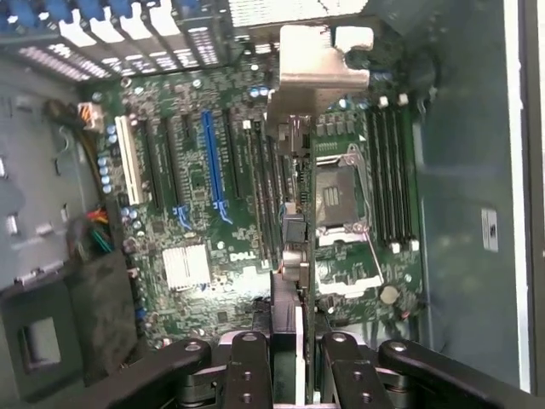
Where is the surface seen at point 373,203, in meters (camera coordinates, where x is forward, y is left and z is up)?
(0.351, -0.106, 0.005)

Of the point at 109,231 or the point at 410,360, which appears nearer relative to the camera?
the point at 410,360

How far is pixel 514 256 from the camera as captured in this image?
0.210 meters

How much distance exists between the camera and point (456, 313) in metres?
0.303

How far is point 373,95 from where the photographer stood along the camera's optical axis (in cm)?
33.7

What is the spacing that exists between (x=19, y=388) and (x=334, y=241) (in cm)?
27.0

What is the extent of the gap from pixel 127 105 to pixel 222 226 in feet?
0.504

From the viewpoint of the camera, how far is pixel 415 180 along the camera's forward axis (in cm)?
35.0

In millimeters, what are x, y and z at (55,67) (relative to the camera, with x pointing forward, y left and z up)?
(275, 179, 117)

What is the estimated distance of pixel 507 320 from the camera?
8.87 inches

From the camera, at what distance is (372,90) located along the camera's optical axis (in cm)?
33.9

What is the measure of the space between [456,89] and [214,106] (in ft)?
0.710

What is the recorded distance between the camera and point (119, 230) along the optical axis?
335 mm

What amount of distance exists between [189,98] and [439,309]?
33.0 centimetres

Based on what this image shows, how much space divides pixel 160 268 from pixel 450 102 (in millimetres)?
313

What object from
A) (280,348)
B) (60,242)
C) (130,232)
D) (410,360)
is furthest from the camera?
(130,232)

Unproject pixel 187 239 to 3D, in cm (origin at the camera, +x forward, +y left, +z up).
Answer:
(34.7, 8.7, -3.2)

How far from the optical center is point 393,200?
35.1 centimetres

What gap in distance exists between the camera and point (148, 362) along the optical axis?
0.090 meters

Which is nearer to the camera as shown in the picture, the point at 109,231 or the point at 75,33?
the point at 75,33

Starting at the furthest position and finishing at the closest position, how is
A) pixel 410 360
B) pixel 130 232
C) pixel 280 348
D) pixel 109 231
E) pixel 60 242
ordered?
1. pixel 130 232
2. pixel 109 231
3. pixel 60 242
4. pixel 280 348
5. pixel 410 360

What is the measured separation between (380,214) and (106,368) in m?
0.289
